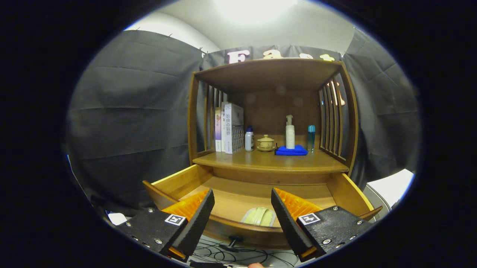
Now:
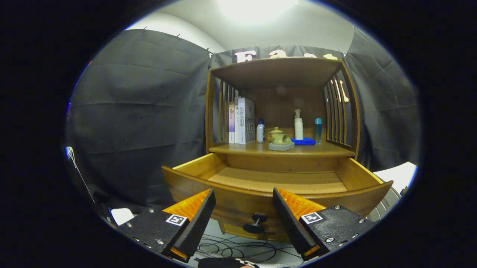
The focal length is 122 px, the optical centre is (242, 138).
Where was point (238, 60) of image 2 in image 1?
[230, 60]
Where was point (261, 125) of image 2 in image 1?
[250, 133]
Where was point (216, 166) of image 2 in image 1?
[201, 177]
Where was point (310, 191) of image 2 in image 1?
hidden
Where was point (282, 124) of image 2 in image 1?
[273, 130]
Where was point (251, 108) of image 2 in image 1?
[240, 113]
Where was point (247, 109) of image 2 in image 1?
[235, 116]
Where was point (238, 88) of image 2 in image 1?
[226, 92]
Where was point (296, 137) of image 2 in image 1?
[287, 146]
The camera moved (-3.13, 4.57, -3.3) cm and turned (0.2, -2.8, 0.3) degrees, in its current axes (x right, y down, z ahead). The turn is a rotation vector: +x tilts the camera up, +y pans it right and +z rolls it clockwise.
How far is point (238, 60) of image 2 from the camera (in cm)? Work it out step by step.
Match in image 1: (230, 60)
Lens distortion: too large to triangulate
Depth: about 116.3 cm
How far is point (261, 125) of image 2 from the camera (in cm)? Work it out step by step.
Match in image 1: (250, 133)
Lens distortion: small
With the camera's turn undone = (250, 133) rotated by (-0.2, 2.8, -0.3) degrees = (256, 133)
Parallax in y = 133 - 125 = 8 px, too small to triangulate
Depth: about 60.0 cm
